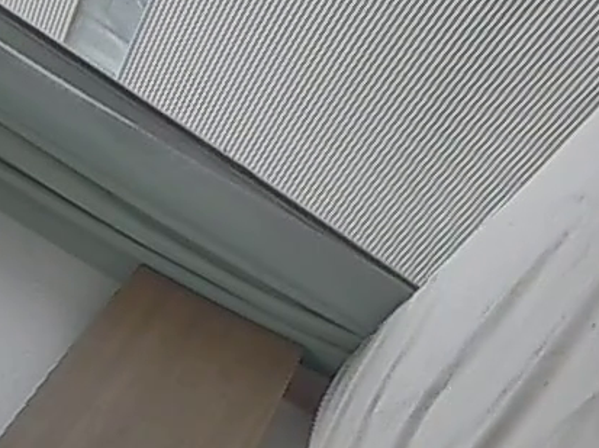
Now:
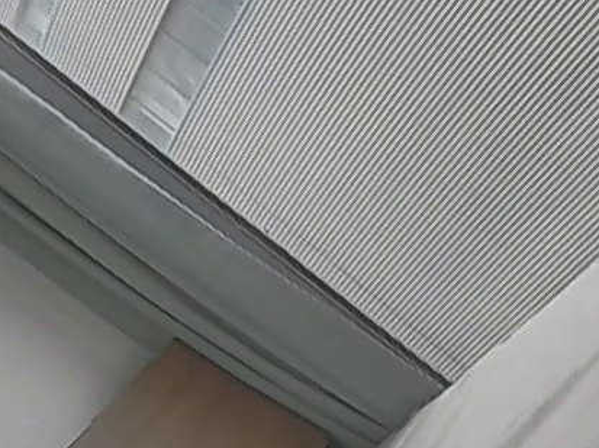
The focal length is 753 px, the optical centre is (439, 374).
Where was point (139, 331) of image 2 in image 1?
[105, 260]
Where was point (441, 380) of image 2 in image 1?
[410, 284]
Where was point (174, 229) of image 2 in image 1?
[132, 153]
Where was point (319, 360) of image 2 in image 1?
[287, 272]
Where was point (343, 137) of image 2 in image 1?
[295, 46]
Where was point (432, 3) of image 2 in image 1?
out of view
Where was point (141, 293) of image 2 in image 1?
[103, 221]
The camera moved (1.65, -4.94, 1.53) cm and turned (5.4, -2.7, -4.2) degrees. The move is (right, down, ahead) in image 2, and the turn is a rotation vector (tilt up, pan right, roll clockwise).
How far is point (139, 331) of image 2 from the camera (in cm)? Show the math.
In image 1: (105, 260)
Lens distortion: too large to triangulate
Depth ≈ 149.0 cm
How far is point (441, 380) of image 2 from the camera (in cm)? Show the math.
In image 1: (410, 284)
Lens distortion: small
Corrected for the turn = (410, 284) rotated by (-5.4, 2.7, 4.2) degrees = (450, 355)
Disparity in y = 355 - 380 = -25 px
Pixels from centre = 355 - 374 = -19 px
Depth = (focal length * move down - pixels from centre * move ahead) / disparity = (753 * (-4.94) - (-19) * 1.53) / (-25) = (-3719.82 - (-29.07)) / (-25) = -3690.75 / (-25) = 147.6 cm
